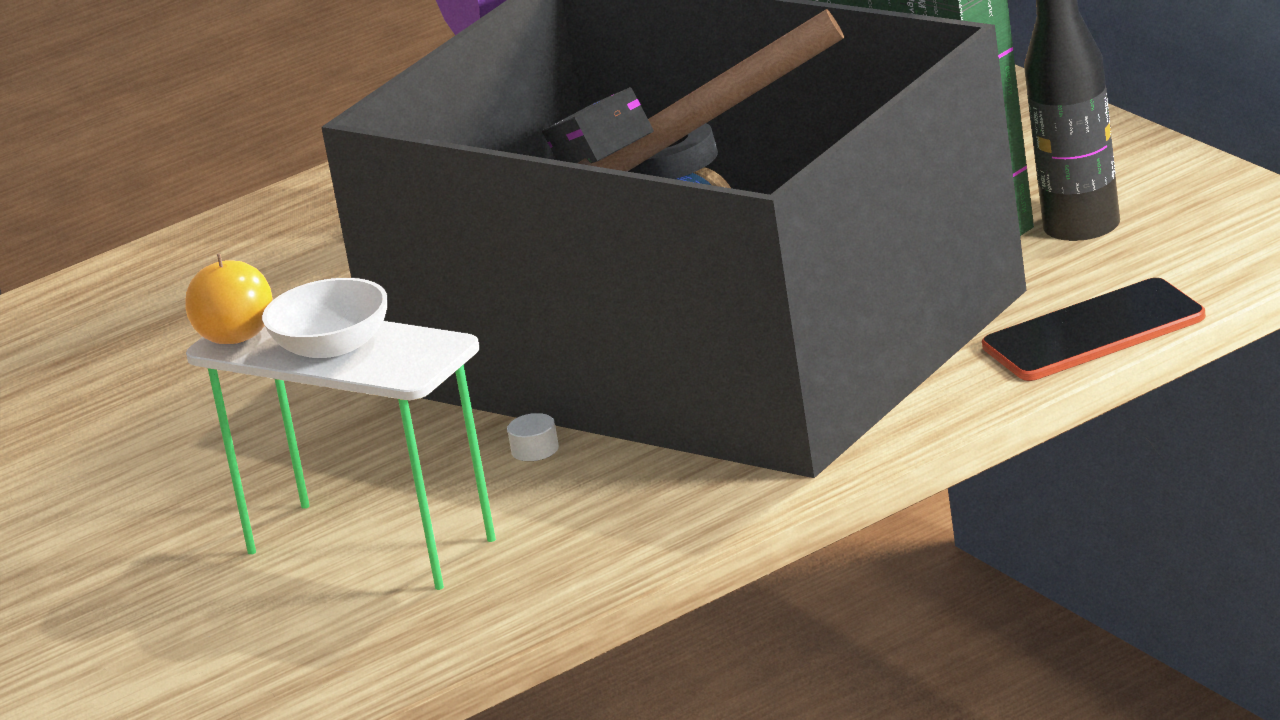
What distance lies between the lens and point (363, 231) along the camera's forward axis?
3.29m

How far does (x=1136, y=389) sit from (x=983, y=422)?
131mm

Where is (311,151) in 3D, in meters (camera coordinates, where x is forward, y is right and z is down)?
(5.368, -0.398, -0.252)

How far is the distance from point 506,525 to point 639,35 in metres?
0.48

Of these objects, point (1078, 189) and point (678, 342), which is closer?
point (678, 342)

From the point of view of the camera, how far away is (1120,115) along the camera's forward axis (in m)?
3.60

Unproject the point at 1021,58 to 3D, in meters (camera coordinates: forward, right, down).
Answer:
(3.889, 0.335, -0.264)

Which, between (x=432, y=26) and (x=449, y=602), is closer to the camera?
(x=449, y=602)

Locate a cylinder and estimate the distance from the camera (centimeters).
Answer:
[533,437], 321.3 centimeters

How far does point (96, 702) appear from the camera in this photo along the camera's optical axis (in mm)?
3011

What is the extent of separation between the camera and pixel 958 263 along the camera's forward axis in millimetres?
3257

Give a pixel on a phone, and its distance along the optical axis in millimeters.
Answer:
[1093, 329], 3258 millimeters

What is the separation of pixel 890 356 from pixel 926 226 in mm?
99

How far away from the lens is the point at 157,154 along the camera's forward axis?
213.70 inches

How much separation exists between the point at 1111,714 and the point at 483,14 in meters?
0.95

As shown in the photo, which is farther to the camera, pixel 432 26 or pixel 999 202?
pixel 432 26

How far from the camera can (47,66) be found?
5.73 metres

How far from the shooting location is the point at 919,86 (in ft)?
10.41

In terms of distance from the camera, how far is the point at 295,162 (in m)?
5.35
